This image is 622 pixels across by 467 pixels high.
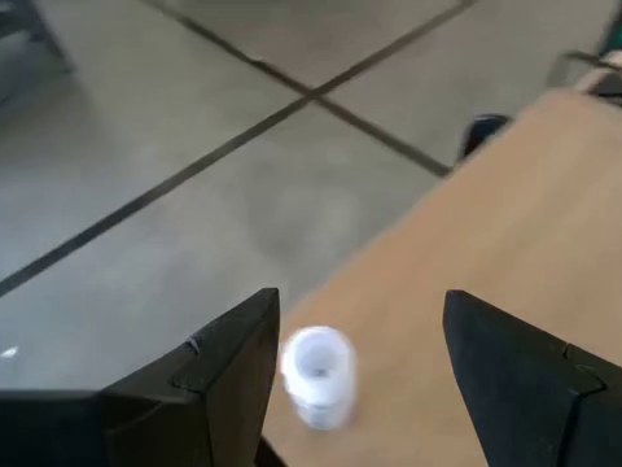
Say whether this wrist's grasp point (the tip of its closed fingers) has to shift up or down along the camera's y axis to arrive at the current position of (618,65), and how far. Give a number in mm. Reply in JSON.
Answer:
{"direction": "up", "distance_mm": 275}

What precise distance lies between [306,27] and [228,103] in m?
0.814

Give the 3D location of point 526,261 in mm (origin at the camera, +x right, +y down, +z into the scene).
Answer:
(142, 18, 269)

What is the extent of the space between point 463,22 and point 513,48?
0.388 meters

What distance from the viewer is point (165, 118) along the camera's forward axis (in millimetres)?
2101

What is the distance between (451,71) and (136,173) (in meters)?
1.602

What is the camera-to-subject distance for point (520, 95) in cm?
193.4

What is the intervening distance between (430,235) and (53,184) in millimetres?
2002

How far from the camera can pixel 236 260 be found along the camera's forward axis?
1522 mm

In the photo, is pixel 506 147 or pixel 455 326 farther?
pixel 506 147

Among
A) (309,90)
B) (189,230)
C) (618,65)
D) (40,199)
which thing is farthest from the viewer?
(309,90)

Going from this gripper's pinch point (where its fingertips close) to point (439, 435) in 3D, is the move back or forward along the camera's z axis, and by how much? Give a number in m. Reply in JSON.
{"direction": "forward", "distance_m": 0.101}

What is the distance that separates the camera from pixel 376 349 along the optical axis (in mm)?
245

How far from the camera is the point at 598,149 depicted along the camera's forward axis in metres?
0.323

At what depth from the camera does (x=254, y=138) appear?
194.6cm

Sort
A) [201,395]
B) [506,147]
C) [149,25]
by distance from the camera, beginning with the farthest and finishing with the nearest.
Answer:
[149,25] > [506,147] > [201,395]

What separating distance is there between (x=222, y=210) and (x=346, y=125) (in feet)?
2.317

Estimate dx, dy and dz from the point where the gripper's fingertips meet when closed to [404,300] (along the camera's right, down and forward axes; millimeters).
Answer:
(44, 22, 154)

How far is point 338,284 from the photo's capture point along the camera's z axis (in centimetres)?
27.5

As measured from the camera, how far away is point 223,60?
2.396 meters

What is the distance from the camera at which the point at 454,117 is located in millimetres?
1889

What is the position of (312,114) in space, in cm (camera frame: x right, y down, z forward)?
(1.1, -56.7, 201.6)

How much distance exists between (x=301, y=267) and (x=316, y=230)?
0.174 metres

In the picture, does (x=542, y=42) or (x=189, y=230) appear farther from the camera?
(x=542, y=42)

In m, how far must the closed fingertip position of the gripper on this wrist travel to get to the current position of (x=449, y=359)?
0.151

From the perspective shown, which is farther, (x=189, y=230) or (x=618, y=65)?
(x=189, y=230)

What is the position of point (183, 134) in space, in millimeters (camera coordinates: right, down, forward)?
(-600, -468, 2014)
